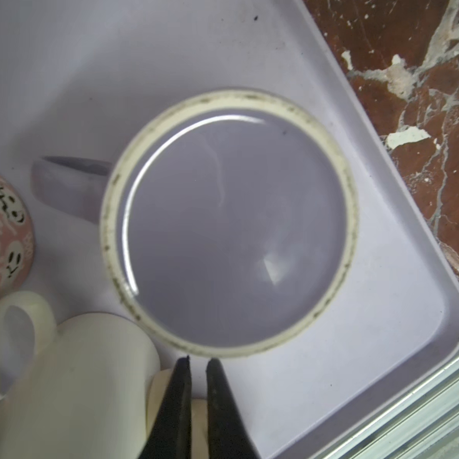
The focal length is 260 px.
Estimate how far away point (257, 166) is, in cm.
7.1
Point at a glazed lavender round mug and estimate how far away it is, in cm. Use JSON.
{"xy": [226, 213], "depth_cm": 7.4}
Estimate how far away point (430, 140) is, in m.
0.161
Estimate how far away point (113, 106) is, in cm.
14.2
